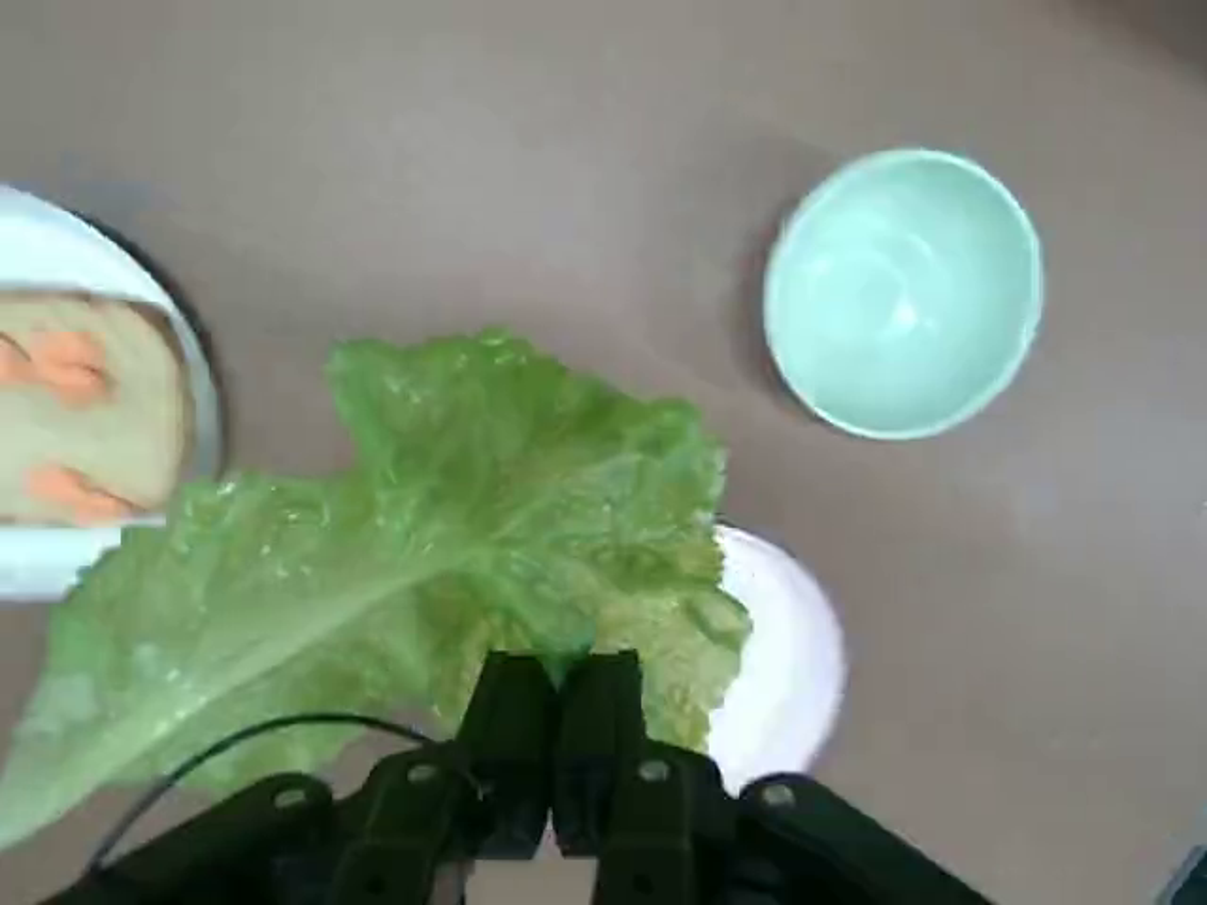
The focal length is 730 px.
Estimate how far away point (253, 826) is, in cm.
9.2
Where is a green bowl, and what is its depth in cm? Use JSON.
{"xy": [902, 302], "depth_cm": 35.2}
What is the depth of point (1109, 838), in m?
0.453
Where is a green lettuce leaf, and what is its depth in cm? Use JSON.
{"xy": [513, 551], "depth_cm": 14.1}
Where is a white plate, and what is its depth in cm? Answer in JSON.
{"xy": [51, 249], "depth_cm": 31.9}
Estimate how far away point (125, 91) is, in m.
0.314
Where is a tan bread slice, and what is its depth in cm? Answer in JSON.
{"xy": [123, 442], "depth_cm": 32.5}
